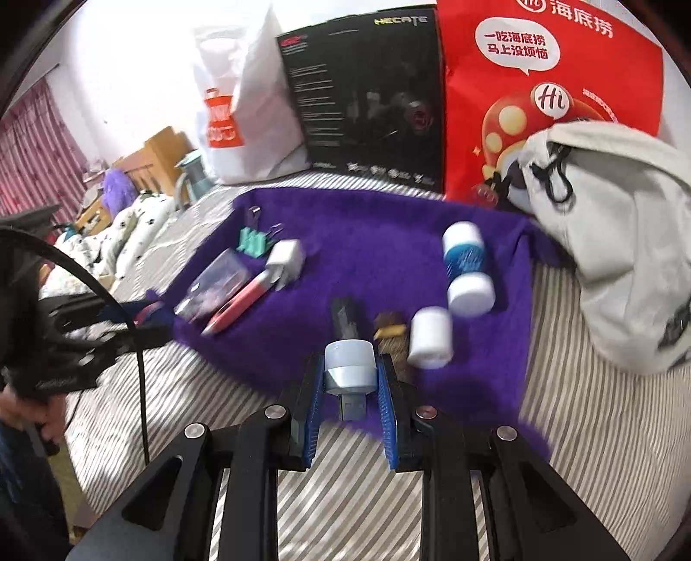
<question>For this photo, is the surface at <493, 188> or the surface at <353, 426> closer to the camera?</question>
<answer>the surface at <353, 426></answer>
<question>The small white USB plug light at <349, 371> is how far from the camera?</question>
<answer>10.5 centimeters</answer>
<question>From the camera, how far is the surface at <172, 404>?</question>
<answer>19.8 centimeters</answer>
